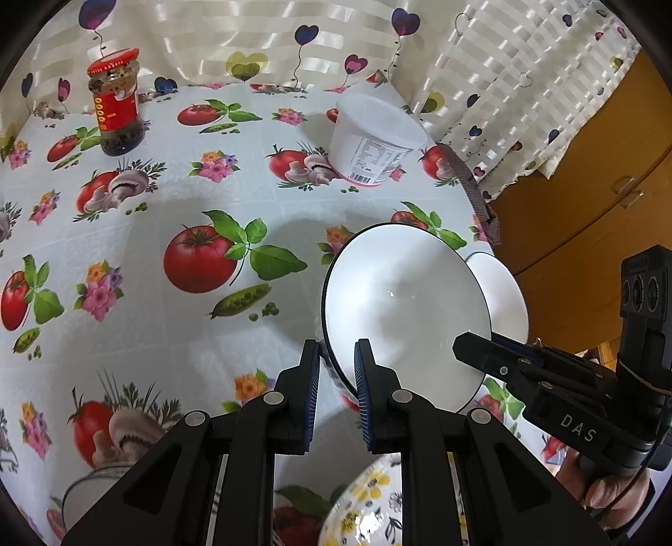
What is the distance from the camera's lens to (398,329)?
0.610ft

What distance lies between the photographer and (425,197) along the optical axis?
355mm

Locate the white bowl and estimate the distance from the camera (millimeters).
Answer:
(403,303), 188 millimeters

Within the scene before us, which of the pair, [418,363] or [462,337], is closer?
[462,337]

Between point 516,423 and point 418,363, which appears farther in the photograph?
point 516,423

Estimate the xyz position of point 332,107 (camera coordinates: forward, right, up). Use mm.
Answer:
(397, -3, 320)

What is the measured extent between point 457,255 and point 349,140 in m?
0.185

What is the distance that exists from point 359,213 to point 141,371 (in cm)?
27.3

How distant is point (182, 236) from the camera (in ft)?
0.676

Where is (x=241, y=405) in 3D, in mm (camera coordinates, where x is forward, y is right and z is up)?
(169, -70, -92)

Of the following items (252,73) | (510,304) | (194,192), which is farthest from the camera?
(252,73)

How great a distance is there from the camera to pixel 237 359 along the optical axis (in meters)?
0.183

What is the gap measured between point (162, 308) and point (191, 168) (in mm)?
166

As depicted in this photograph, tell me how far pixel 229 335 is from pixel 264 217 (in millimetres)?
121

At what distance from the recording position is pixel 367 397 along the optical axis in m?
0.080

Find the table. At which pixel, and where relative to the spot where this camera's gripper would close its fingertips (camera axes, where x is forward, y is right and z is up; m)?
(168, 189), offset (0.089, -0.175, 0.132)

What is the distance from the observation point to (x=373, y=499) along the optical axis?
157mm

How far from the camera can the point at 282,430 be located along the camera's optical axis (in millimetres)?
69

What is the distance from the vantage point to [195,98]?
0.972 feet
